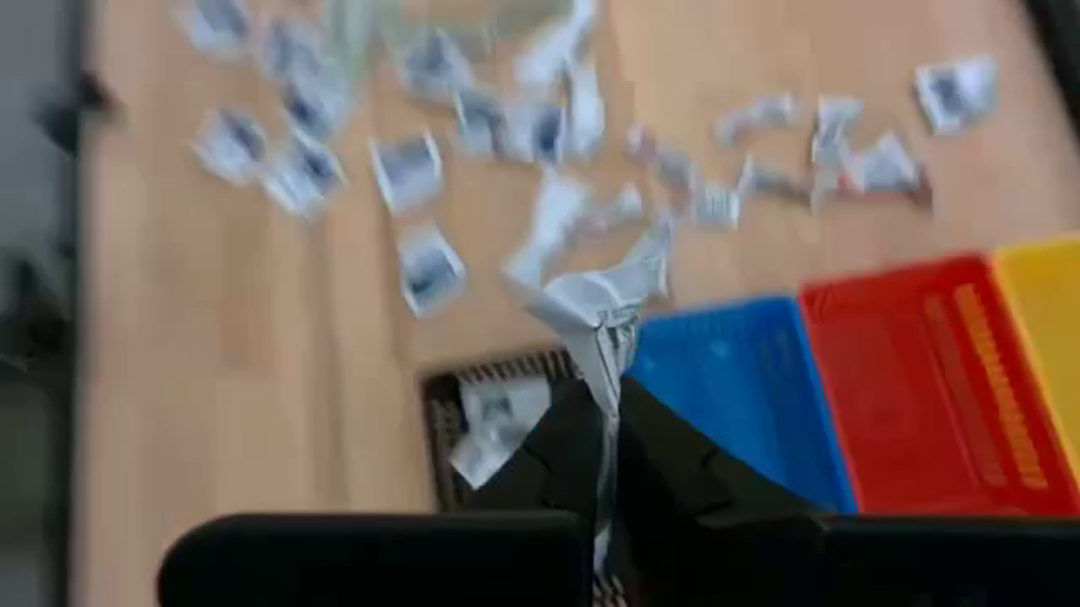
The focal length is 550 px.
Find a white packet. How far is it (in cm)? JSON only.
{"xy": [954, 85], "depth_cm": 39.3}
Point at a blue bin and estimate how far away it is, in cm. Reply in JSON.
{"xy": [726, 361], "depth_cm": 35.9}
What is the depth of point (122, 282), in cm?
39.8
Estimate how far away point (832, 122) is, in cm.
39.1
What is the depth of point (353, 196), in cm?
40.1
